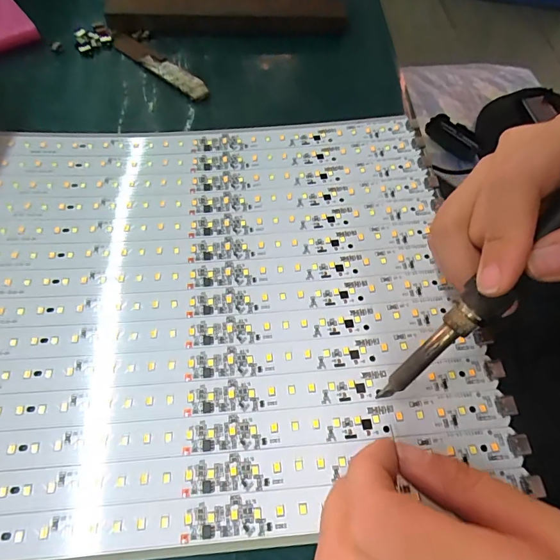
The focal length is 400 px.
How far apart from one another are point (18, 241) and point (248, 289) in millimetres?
136

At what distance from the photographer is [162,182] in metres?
0.257

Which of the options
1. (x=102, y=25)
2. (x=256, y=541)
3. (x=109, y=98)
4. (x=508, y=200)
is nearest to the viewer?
(x=508, y=200)

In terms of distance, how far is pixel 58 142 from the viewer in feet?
0.890

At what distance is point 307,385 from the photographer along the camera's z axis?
19.9cm

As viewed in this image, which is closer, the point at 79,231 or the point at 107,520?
the point at 107,520

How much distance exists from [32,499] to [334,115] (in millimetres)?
530

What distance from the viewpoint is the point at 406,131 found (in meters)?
0.275

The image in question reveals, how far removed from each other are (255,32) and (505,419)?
34.6cm

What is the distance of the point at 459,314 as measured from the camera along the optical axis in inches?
6.81

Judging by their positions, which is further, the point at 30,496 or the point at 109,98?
the point at 109,98

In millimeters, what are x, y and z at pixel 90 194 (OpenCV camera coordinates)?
(-119, -54, 253)

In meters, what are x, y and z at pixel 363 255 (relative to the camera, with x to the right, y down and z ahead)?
(0.049, -0.014, 0.233)

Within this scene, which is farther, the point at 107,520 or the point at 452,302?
the point at 452,302

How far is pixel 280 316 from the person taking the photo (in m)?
0.216

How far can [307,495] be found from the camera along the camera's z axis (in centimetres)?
17.7

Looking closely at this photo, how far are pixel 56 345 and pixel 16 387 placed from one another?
0.025m

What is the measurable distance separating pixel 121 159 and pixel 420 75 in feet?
2.723

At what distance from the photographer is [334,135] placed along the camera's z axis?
0.908ft

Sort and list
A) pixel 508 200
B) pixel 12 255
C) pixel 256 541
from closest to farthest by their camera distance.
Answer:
pixel 508 200
pixel 256 541
pixel 12 255

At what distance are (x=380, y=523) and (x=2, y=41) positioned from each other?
0.407m

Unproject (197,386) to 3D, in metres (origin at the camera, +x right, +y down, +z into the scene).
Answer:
(-0.041, 0.053, 0.199)

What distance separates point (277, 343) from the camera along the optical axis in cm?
20.9
